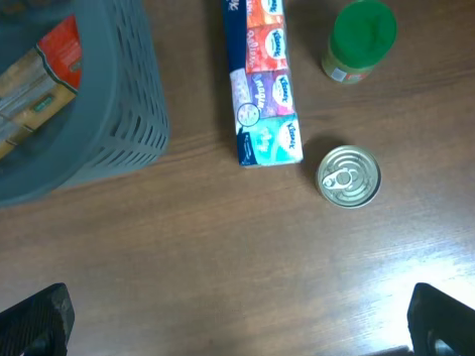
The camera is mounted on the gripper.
The green-lidded jar sits toward which compass direction, east or west, if this photo was taken with the camera level and looking south? Format: JSON
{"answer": "west"}
For a person standing where the camera is and facing the same way, which hand, left or right, is nearer to the green-lidded jar? Format: JSON
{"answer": "right"}
